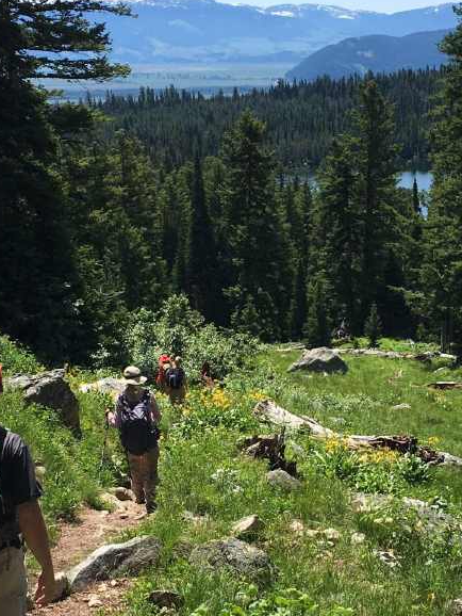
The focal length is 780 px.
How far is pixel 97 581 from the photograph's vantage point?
812 cm

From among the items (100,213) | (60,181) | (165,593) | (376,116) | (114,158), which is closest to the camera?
(165,593)

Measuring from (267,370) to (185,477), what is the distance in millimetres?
13260

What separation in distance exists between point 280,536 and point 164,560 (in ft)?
5.30

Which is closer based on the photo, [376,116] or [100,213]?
[100,213]

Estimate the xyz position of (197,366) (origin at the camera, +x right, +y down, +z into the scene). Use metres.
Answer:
(-0.95, 1.70, 22.77)

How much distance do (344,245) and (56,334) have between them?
1311 inches

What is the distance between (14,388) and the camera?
41.8ft

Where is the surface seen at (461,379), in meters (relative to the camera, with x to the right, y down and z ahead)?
(9.11, 2.84, 30.21)

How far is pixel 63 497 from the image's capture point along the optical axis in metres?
10.4

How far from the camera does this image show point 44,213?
24.3m

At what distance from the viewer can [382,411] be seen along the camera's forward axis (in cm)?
2118

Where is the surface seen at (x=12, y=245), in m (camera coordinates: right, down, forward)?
(-6.47, -1.84, 23.59)

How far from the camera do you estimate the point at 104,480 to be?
11671mm

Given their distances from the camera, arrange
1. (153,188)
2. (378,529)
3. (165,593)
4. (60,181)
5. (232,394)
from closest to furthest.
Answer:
(165,593), (378,529), (232,394), (60,181), (153,188)

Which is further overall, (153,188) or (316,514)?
(153,188)

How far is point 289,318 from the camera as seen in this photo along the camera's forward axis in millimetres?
76659

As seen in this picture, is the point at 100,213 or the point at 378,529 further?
the point at 100,213

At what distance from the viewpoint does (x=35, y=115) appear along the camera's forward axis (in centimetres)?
2454

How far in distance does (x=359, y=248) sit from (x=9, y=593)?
48900 mm

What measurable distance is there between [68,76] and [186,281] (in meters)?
44.6

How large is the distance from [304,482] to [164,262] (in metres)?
57.7

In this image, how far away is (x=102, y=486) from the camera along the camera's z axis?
11546 mm
